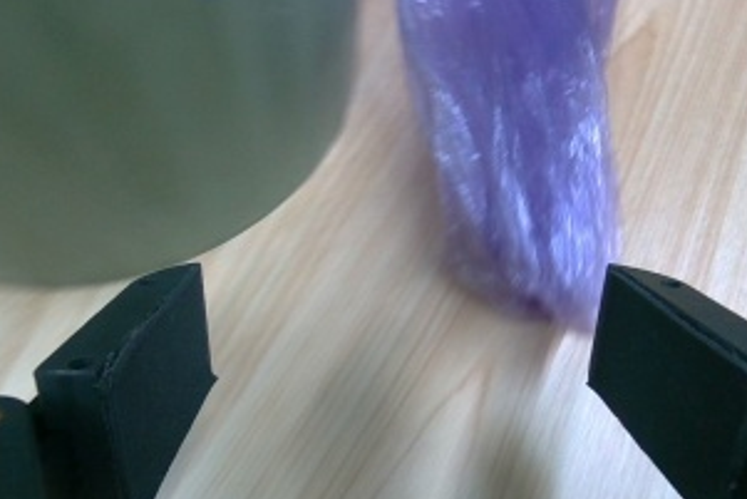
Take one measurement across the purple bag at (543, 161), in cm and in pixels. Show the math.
Real span ≈ 4.8 cm
Edges: (438, 161), (611, 161)
Span in pixels = 611 - 438 = 173 px
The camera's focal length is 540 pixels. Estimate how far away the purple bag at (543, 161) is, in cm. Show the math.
Distance = focal length × real span / span in pixels = 540 × 4.8 / 173 = 15.0 cm
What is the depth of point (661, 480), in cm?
11.7
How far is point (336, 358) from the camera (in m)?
0.134
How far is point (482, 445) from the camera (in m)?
0.122
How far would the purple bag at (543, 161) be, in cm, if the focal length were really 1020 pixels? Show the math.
Distance = focal length × real span / span in pixels = 1020 × 4.8 / 173 = 28.3 cm
